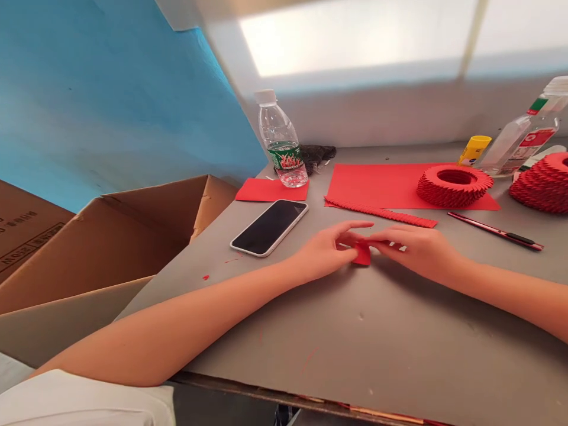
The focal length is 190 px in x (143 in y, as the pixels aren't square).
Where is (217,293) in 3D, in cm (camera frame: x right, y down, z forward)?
(-6.1, 10.2, 19.8)

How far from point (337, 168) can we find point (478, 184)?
0.303 meters

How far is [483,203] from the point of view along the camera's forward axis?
0.847 feet

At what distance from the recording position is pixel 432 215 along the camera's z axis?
27.8cm

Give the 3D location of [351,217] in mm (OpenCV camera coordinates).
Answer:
(123, 10, 323)

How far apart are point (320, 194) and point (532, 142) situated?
0.398 meters

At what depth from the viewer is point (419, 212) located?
11.34 inches

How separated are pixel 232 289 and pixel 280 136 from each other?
0.322 meters

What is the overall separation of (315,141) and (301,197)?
0.279 metres

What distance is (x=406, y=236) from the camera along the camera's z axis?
176mm

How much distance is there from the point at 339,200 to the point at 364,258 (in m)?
0.168

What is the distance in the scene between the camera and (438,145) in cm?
43.0

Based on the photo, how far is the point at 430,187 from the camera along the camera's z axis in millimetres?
277

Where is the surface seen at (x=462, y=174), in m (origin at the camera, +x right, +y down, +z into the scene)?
(0.323, -0.095, 0.276)

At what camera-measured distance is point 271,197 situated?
417 mm

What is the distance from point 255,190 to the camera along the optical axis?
1.454 feet

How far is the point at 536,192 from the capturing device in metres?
0.217

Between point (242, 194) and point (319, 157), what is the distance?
0.246 meters
